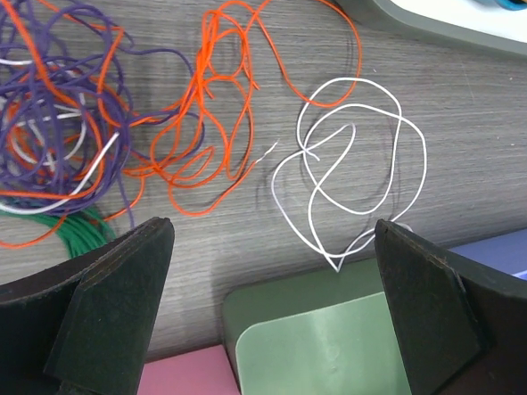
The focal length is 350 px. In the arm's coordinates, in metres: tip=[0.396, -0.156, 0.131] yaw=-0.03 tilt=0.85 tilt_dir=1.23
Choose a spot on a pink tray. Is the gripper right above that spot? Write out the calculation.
Pink tray: pixel (201, 372)
Going straight down, the gripper lands at: (223, 196)
Error right in the image: about -0.022 m
Error up in the image: about -0.117 m
Image right, in the arm's axes = (cos(yaw), sin(yaw)) = (cos(-0.03), sin(-0.03)) = (1.000, -0.030)
Image up, in the arm's axes = (-sin(yaw), cos(yaw)) = (0.030, 1.000)
Move = error right * image right + error up * image up = -0.022 * (1.000, -0.030) + (-0.117) * (0.030, 1.000) = (-0.026, -0.116) m
New position = tip + move = (0.396, -0.156) + (-0.026, -0.116) = (0.370, -0.272) m
Distance to move = sqrt((-0.026)^2 + (-0.116)^2) = 0.119 m
Lined up (within 0.02 m)? 0.119 >= 0.02, so no
